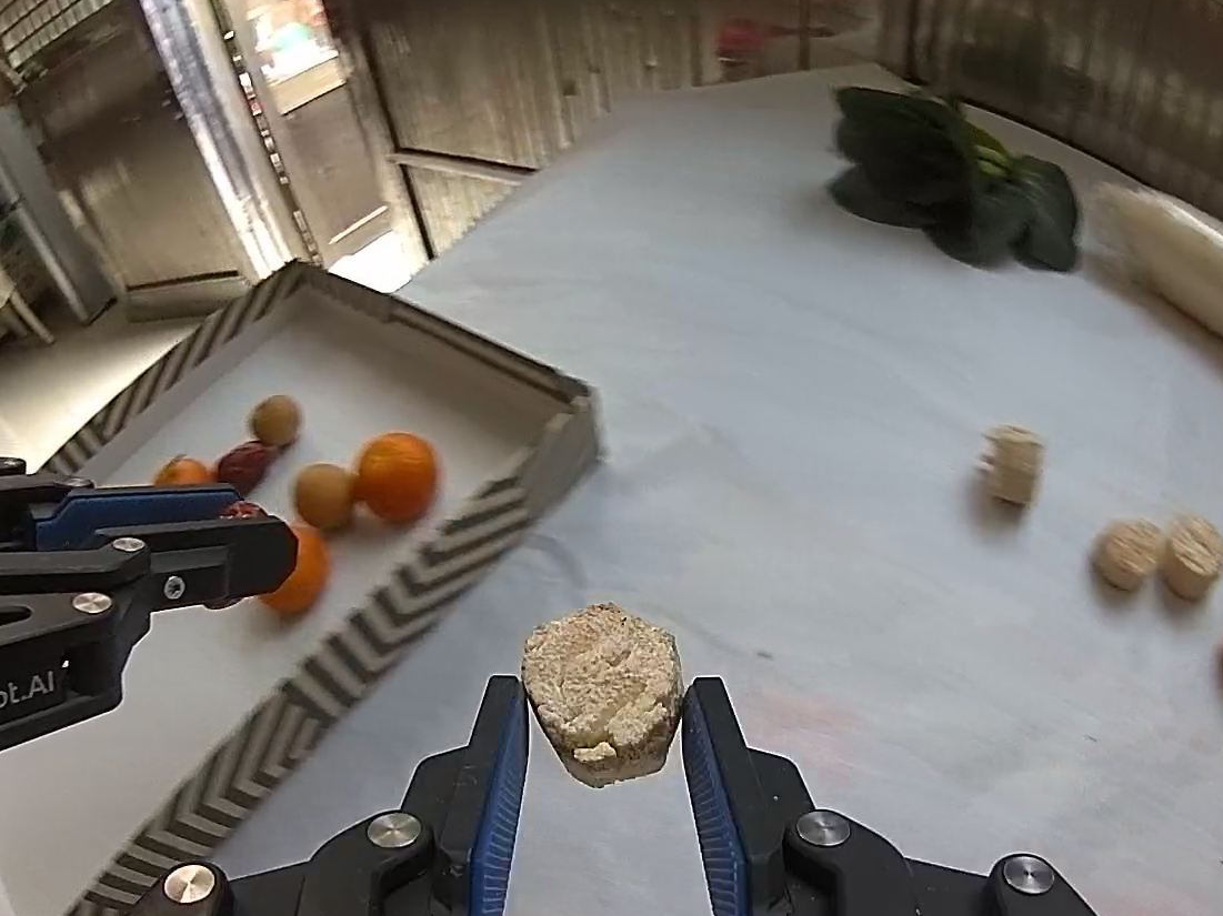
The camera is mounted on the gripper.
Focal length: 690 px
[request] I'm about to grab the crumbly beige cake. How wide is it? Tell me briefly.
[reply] roughly 2.6 cm
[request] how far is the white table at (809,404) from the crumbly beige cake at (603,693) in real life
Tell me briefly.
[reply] Roughly 19.6 cm.
